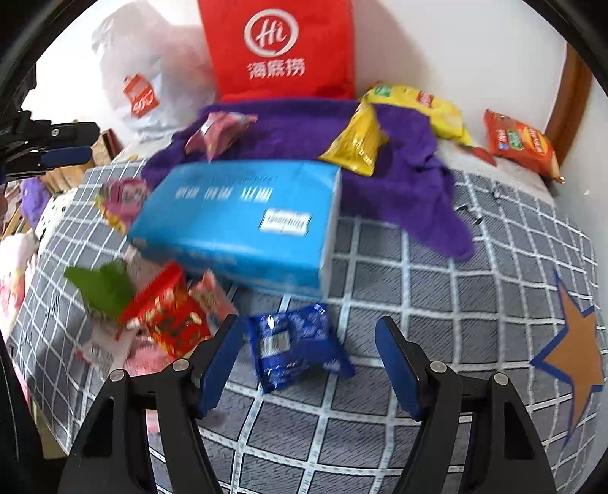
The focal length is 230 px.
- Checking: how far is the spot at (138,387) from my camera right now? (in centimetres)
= 5.9
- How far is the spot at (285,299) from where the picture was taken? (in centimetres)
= 16.4
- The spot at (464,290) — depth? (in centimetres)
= 15.4
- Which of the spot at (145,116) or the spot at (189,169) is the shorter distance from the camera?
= spot at (189,169)
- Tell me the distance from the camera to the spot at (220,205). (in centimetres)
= 14.0
